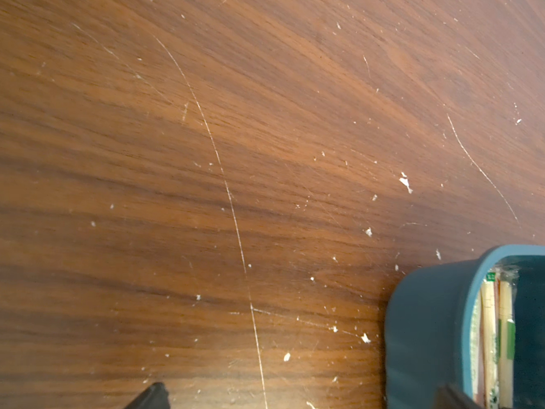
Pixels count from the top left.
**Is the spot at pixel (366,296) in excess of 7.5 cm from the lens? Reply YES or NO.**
YES

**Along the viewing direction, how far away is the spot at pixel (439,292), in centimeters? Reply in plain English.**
The z-distance from the camera to the spot at pixel (439,292) is 13.9 cm.

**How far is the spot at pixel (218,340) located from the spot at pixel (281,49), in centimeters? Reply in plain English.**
The spot at pixel (281,49) lies at a distance from the spot at pixel (218,340) of about 16.6 cm.

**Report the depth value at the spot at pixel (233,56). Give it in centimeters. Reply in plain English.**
The distance from the camera to the spot at pixel (233,56) is 17.1 cm.

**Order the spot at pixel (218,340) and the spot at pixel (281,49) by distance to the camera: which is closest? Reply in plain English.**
Of the two, the spot at pixel (218,340) and the spot at pixel (281,49), the one nearest the camera is the spot at pixel (218,340).

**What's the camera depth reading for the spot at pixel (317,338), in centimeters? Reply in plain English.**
The camera sees the spot at pixel (317,338) at a depth of 15.7 cm.

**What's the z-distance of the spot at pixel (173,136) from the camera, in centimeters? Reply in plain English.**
Seen from the camera, the spot at pixel (173,136) lies at a depth of 14.9 cm.

